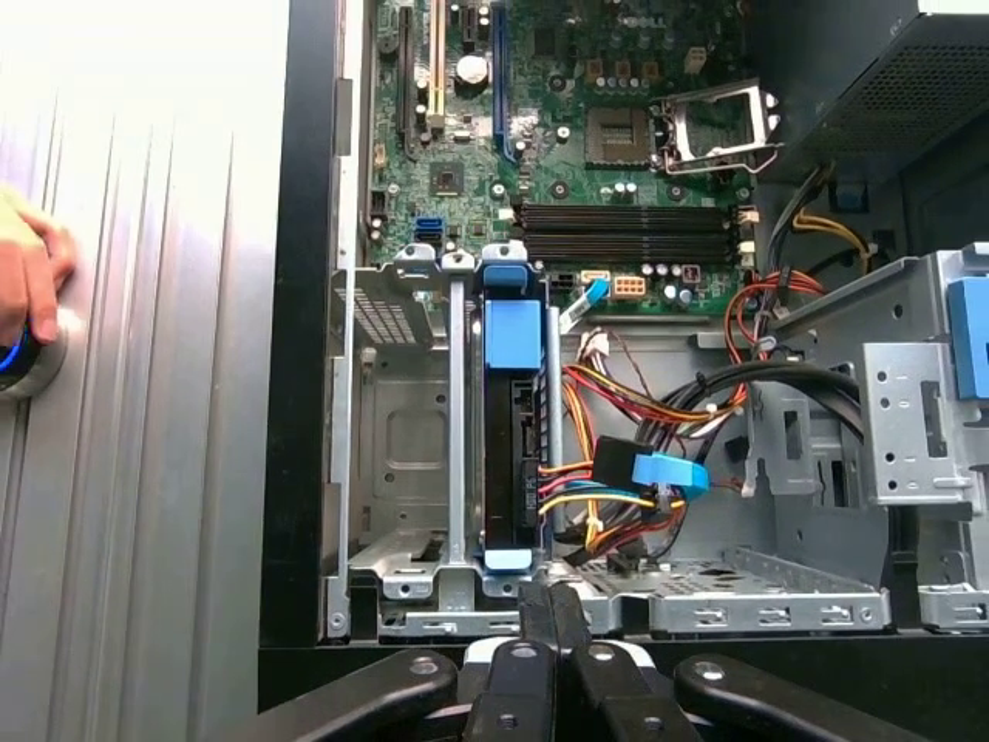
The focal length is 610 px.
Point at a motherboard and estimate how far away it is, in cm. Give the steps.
Location: (523, 119)
Edges: (371, 157), (680, 157)
Span in the image = 680 − 371 = 309 px
Actual span ≈ 20.0 cm
Depth = focal length × actual span ÷ span in the image = 610 × 20.0 ÷ 309 = 39.5 cm
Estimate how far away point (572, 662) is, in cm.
12.2
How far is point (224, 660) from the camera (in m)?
0.362
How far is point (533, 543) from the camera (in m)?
0.225
